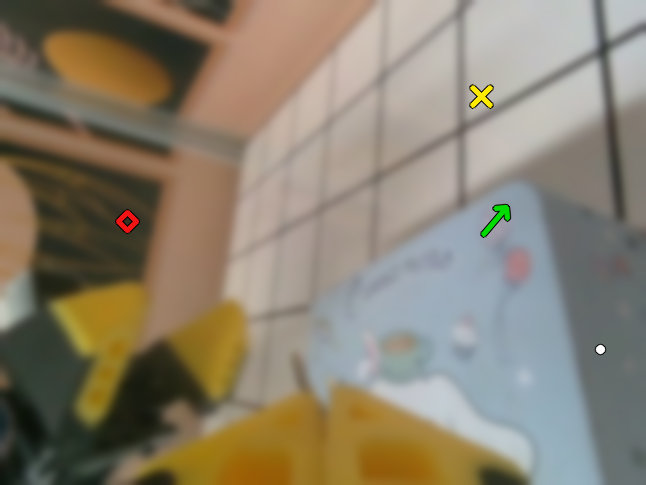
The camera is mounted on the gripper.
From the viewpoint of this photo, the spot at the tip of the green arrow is 179 millimetres away.
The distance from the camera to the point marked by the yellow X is 320 millimetres.
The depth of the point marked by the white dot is 152 millimetres.
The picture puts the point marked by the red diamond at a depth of 783 millimetres.
